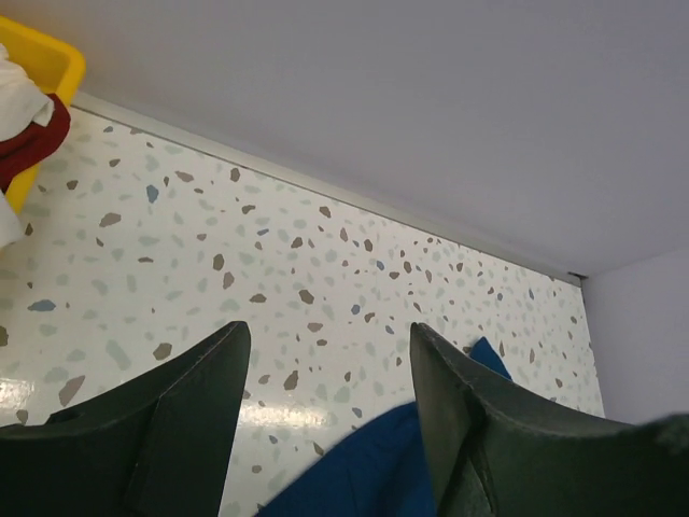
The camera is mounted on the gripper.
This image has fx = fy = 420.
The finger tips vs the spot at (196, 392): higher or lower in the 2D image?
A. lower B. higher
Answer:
B
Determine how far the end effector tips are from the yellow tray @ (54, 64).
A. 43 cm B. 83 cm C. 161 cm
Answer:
A
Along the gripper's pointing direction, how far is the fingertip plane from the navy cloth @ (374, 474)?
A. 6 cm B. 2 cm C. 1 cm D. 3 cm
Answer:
A
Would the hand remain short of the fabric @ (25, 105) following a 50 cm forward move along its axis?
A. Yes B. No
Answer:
B
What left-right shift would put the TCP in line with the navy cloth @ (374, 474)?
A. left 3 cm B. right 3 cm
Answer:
B
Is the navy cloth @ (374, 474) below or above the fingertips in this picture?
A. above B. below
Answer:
B
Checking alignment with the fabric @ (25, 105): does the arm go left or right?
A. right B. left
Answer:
B
